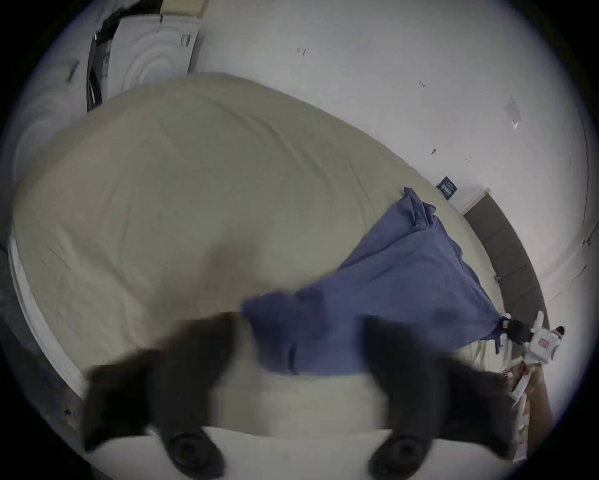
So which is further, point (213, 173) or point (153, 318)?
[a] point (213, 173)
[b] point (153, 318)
[a]

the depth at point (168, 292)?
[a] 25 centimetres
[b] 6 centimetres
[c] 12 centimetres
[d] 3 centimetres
[c]

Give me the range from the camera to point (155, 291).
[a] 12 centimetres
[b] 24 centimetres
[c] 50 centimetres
[a]

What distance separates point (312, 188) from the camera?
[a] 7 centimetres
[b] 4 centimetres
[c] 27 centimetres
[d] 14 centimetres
[c]

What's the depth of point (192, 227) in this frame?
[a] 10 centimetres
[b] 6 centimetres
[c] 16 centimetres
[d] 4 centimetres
[c]

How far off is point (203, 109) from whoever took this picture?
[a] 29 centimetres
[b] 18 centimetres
[a]

